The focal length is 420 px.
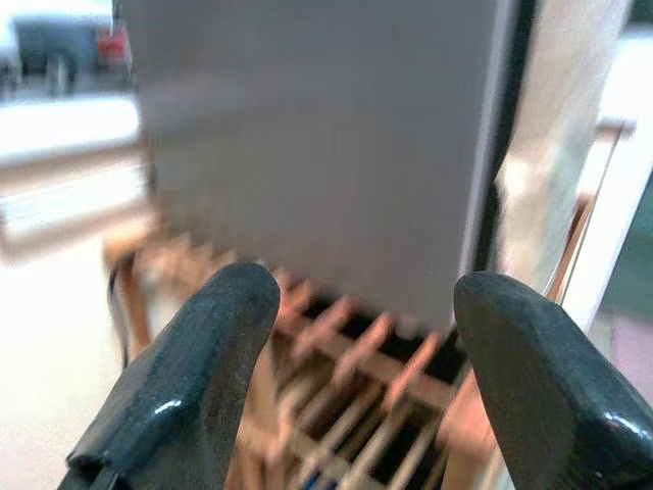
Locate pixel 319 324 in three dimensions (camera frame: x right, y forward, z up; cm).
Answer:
(-0.9, 39.7, -7.5)

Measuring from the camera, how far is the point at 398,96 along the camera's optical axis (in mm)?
291

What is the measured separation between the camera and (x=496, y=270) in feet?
0.97

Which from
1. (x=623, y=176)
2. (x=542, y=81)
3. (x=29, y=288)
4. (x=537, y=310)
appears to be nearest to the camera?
(x=537, y=310)

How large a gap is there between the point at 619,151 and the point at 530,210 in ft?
1.73

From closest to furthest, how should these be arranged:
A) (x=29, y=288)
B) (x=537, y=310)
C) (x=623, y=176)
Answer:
(x=537, y=310) → (x=29, y=288) → (x=623, y=176)

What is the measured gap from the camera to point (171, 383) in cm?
5.8

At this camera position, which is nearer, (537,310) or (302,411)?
(537,310)

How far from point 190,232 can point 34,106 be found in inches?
8.11

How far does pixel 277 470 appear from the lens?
487mm

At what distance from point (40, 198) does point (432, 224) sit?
400 mm

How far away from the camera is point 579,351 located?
0.210 feet

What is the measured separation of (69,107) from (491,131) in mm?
429

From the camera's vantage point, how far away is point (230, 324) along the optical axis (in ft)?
0.23

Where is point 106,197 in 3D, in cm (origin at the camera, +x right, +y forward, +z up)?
(-26.4, 49.2, 5.7)

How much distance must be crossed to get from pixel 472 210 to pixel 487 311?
0.22m

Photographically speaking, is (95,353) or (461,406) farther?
(95,353)

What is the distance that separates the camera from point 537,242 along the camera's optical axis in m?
0.28

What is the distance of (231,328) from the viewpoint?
0.07 m

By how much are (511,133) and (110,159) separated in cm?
43.3

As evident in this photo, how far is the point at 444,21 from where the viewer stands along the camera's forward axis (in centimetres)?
25.5

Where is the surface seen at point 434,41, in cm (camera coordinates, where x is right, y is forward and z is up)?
(6.7, 26.2, 13.0)

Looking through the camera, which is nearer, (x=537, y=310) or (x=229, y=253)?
(x=537, y=310)
